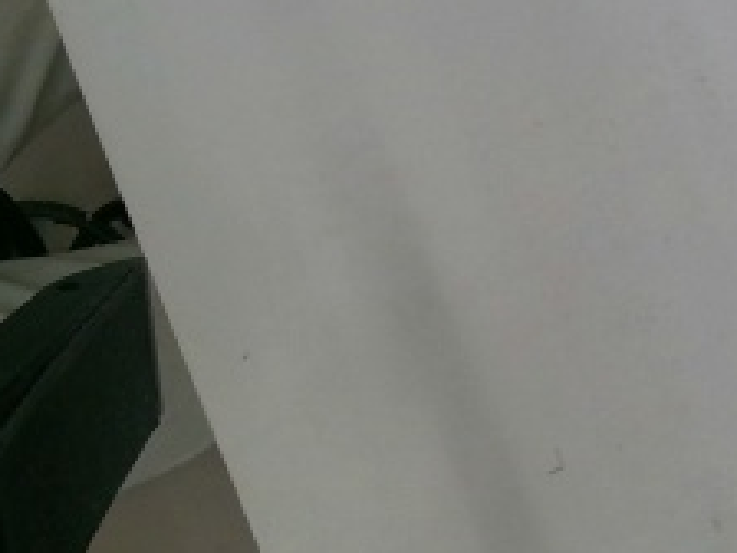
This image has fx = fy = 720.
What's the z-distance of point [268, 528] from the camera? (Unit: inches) 9.3
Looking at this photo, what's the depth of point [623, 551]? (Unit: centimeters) 22.5
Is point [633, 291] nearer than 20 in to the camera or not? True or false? True
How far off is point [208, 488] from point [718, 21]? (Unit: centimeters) 80.1
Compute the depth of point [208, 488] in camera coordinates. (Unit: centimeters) 88.8
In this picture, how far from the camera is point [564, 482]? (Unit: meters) 0.229
